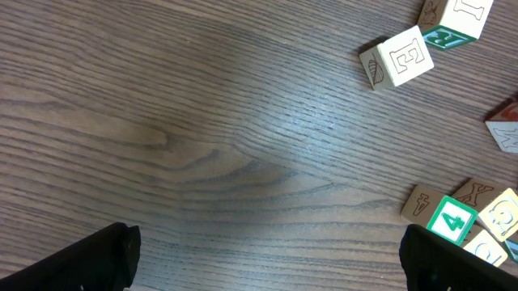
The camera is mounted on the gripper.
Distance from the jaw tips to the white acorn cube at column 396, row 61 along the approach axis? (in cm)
About 10.9 centimetres along the axis.

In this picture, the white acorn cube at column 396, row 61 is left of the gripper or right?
Right, judging by the image.

